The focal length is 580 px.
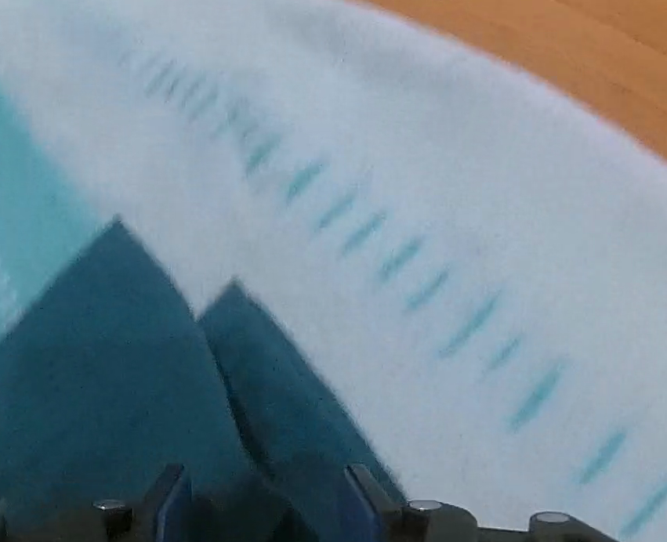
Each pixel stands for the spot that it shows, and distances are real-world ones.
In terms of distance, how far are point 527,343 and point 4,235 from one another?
30.9 centimetres

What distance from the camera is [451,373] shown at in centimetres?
20.2

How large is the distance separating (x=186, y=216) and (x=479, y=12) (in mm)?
626

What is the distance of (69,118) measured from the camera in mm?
353

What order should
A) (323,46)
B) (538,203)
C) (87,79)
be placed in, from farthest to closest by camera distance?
(87,79)
(323,46)
(538,203)

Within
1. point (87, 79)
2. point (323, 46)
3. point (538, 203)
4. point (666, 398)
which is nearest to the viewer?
point (666, 398)

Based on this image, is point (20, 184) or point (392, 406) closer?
point (392, 406)

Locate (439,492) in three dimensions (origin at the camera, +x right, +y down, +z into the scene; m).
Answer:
(0.037, 0.073, 0.184)

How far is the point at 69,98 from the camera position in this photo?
365mm

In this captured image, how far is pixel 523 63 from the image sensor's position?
67.6 centimetres

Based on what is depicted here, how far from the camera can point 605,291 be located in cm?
19.5

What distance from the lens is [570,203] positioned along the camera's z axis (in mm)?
214

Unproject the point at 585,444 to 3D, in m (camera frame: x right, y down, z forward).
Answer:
(0.086, 0.055, 0.175)

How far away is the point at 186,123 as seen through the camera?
0.308 m

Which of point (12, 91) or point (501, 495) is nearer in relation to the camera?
point (501, 495)

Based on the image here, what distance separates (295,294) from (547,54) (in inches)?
23.44

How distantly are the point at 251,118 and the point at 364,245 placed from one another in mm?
103

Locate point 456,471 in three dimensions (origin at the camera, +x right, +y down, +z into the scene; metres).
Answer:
(0.043, 0.067, 0.185)

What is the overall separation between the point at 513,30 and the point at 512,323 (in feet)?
2.066

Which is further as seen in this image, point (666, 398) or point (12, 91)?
point (12, 91)

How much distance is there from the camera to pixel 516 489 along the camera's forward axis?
176mm

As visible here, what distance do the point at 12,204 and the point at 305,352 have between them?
0.783 ft

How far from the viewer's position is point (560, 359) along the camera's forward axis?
0.191 m
